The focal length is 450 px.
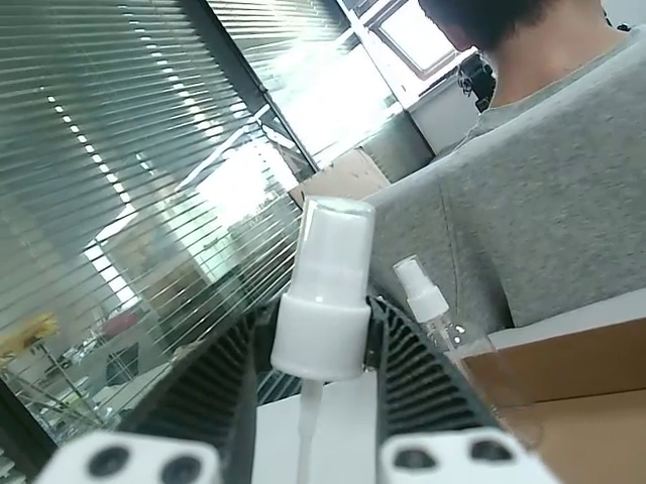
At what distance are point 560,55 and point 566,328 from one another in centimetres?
26.2

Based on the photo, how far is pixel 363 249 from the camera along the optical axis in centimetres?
13.2

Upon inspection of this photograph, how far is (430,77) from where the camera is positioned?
1.95 meters

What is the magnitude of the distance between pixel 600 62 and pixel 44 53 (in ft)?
3.15

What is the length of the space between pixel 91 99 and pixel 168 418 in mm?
1018

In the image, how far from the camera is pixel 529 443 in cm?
30.4

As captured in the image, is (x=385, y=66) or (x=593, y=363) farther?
(x=385, y=66)

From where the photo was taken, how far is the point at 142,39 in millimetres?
1071

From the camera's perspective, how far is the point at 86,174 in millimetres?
878

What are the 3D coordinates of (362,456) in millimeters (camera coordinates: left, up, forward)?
(-27, -196, 417)

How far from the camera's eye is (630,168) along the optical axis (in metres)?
0.34

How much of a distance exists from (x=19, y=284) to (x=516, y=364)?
2.509 feet

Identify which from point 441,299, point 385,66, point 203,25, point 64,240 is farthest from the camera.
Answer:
point 385,66

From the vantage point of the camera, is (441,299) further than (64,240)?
No

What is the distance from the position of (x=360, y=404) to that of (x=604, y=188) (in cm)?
32.3

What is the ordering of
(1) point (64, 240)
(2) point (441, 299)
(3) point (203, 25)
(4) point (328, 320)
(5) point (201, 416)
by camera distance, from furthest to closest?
(3) point (203, 25) → (1) point (64, 240) → (2) point (441, 299) → (4) point (328, 320) → (5) point (201, 416)

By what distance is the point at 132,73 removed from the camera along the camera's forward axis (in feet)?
3.36

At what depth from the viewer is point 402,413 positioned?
0.09 metres

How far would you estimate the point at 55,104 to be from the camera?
87.6 cm

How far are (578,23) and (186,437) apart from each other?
51.3cm

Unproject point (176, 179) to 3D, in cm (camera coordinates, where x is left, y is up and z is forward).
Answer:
(35.3, 14.0, 102.6)

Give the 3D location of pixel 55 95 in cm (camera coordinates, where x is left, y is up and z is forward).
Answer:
(53.7, 28.4, 88.1)

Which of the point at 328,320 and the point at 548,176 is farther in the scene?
the point at 548,176
